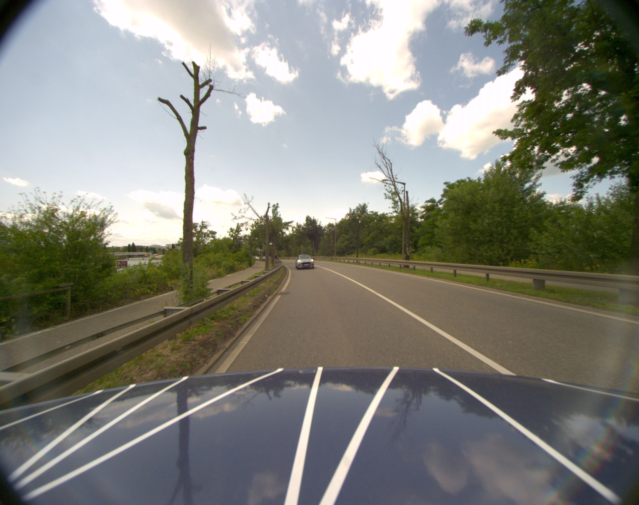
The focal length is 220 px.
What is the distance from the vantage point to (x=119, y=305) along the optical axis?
673cm

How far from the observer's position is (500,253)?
15149mm

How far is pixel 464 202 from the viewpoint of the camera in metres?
16.4

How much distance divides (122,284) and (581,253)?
19.6 metres

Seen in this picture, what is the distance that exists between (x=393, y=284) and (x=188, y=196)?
445 inches

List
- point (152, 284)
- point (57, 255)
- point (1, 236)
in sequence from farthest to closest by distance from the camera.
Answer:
point (152, 284), point (57, 255), point (1, 236)

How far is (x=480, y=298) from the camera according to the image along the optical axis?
328 inches

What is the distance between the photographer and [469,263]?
652 inches

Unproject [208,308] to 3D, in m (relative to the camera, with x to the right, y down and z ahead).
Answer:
(-2.05, 0.98, 4.10)

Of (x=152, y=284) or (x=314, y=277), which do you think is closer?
(x=152, y=284)

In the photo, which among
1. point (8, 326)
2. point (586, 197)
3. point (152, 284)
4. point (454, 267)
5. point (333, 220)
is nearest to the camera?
point (8, 326)

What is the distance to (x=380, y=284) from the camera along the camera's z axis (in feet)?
44.1

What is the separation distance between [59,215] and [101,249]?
114 centimetres

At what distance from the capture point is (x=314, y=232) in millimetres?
50568

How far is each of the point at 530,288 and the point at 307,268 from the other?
19.4 m

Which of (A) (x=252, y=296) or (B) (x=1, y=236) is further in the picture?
(A) (x=252, y=296)

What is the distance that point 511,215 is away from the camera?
1451cm

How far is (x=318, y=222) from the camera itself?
5306 cm

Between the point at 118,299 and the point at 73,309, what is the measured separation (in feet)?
4.79

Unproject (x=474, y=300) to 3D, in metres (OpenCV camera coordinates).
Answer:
(5.70, 1.69, 8.31)

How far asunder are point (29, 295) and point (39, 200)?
1.97m

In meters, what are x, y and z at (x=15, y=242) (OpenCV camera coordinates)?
(-6.42, -0.26, 4.71)

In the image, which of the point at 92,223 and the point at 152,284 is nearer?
the point at 92,223
